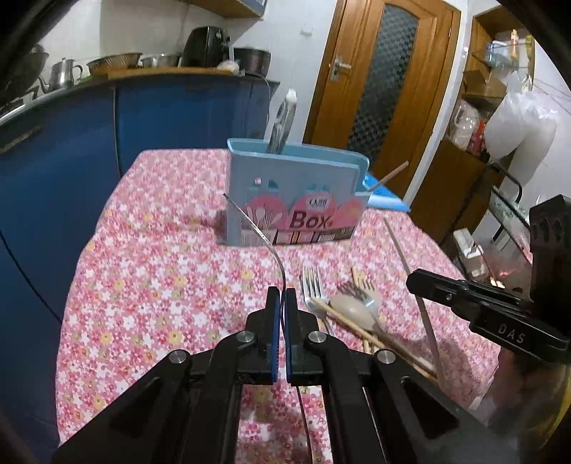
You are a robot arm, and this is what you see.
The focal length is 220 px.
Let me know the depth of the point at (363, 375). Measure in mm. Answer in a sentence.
The depth of the point at (363, 375) is 64 millimetres.
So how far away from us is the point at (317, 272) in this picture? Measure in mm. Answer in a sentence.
The z-distance from the camera to the point at (317, 272) is 250 millimetres.
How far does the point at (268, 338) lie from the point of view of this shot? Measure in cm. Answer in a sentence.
Seen from the camera, the point at (268, 338) lies at a depth of 8.0 centimetres.
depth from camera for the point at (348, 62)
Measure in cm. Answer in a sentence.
The point at (348, 62) has a depth from the camera of 100.0 centimetres.
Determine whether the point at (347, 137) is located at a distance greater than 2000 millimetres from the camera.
No
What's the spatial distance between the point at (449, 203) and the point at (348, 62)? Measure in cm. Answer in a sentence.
Taking depth into account, the point at (449, 203) and the point at (348, 62) are 106.2 centimetres apart.
